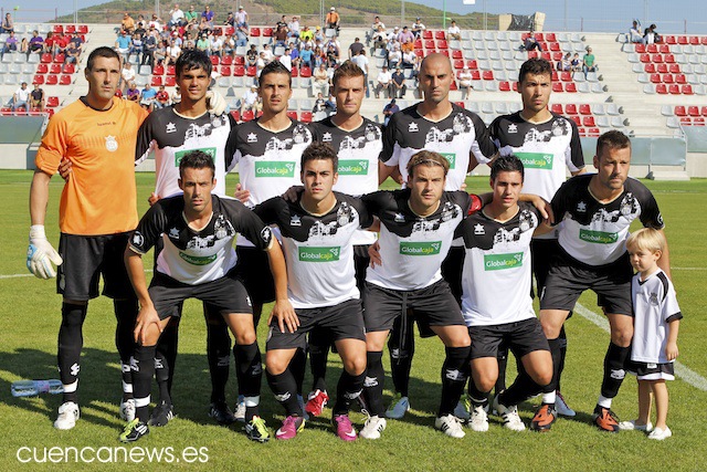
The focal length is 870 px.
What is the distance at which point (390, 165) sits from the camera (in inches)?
252

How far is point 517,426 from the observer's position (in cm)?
564

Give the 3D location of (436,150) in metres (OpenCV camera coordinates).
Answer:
(0.60, -0.61, 6.23)

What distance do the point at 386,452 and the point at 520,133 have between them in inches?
101

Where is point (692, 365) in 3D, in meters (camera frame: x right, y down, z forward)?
(2.74, 1.05, 7.03)

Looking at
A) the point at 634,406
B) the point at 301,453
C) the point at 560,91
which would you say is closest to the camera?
the point at 301,453

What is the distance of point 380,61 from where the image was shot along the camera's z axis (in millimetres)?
36500

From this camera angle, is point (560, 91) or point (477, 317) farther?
point (560, 91)

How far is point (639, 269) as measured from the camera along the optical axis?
18.5ft

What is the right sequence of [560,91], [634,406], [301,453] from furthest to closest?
1. [560,91]
2. [634,406]
3. [301,453]

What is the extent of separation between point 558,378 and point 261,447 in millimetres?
2161

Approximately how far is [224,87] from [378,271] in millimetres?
29028

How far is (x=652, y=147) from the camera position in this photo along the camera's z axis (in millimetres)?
27844

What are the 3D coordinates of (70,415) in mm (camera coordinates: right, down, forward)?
(-1821, 1150, 5578)

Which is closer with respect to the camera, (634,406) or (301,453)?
(301,453)

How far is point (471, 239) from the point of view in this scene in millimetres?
5750

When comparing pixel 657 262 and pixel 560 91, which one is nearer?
pixel 657 262

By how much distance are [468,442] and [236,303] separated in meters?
1.71

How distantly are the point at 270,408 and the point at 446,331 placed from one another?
1413 millimetres

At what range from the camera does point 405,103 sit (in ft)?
106

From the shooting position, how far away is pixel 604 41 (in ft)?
133

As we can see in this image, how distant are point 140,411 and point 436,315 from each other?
1.99m

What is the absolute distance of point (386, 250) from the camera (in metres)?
5.77
